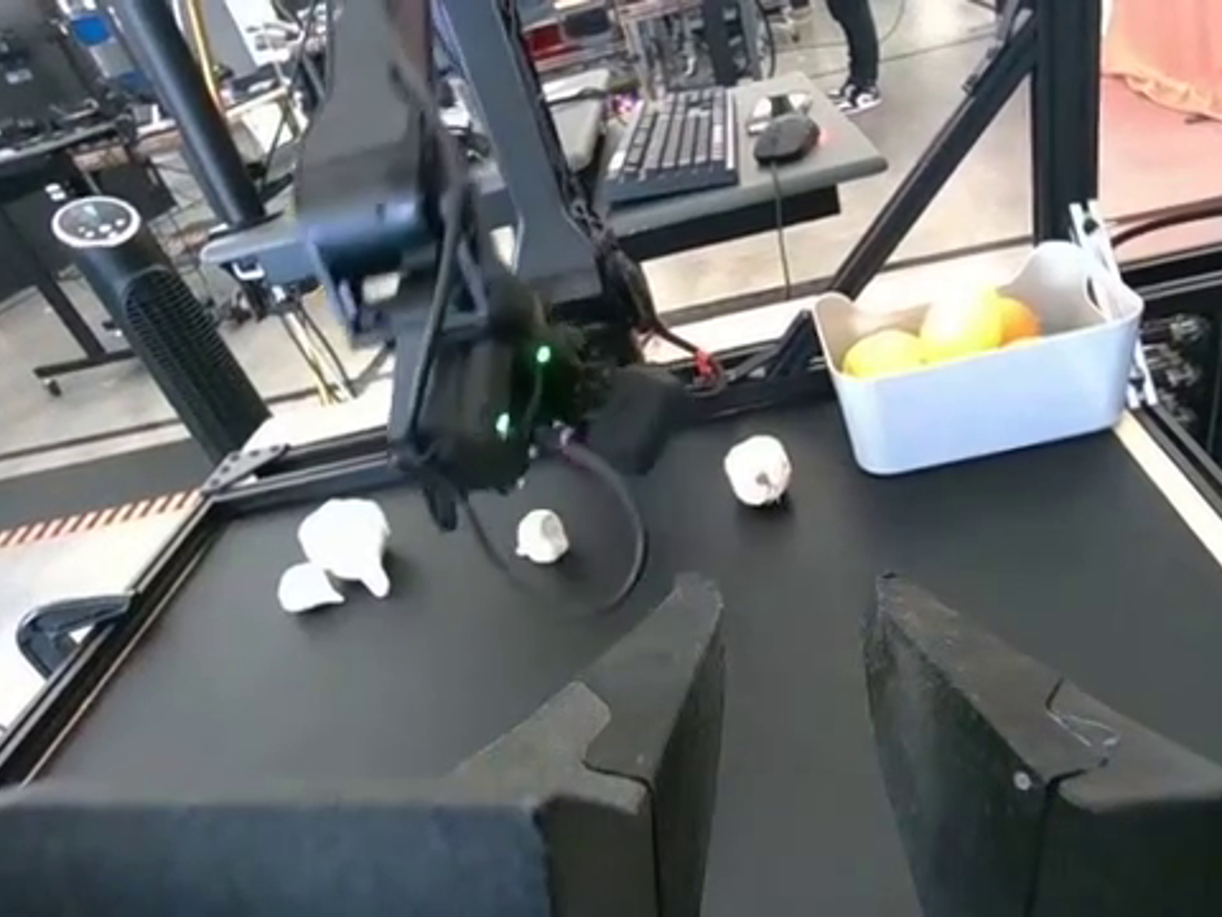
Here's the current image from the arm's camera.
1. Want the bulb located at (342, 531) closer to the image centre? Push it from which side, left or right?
Left
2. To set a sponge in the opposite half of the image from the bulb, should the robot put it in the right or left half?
Right
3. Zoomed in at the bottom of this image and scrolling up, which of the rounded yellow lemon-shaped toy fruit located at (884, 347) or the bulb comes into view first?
The bulb
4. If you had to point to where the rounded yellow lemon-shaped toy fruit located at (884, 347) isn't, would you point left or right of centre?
Left
